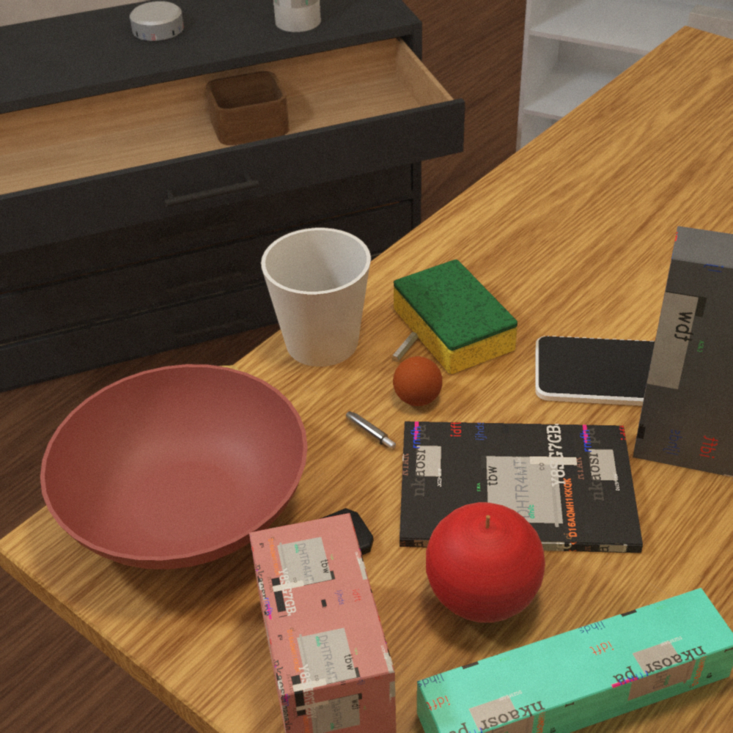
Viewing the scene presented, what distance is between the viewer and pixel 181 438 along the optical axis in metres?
0.855

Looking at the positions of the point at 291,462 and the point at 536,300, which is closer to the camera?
the point at 291,462

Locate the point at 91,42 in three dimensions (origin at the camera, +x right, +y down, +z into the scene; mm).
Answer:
(-454, -536, 1818)

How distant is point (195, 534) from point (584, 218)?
0.513m

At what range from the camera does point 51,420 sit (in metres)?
1.967

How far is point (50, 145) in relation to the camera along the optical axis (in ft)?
5.851

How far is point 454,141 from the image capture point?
1.718 meters

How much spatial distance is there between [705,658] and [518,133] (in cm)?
158.4

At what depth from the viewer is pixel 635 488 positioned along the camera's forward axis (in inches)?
32.18

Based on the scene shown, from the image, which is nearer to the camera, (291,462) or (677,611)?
(677,611)

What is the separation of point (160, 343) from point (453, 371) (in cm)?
124.2

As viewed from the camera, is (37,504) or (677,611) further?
(37,504)

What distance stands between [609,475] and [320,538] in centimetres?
24.2

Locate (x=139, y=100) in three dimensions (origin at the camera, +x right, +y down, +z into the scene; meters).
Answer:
(-0.369, -0.432, 1.787)

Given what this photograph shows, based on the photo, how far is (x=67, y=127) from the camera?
5.822ft

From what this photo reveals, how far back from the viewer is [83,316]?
6.444 ft

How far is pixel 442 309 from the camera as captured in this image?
3.037 feet
